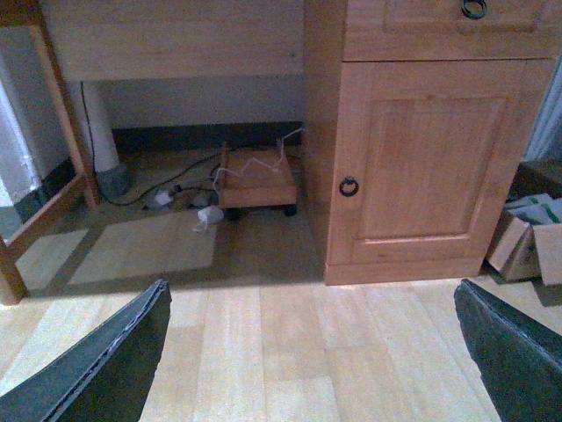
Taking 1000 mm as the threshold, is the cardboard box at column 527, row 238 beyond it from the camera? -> nope
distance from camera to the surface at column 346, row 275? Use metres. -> about 0.877 m
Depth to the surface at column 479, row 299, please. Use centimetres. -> about 8.9 cm
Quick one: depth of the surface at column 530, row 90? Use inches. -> about 26.6 in
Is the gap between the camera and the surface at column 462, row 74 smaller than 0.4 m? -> nope
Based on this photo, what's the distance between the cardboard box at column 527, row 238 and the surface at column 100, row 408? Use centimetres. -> about 90.1 cm
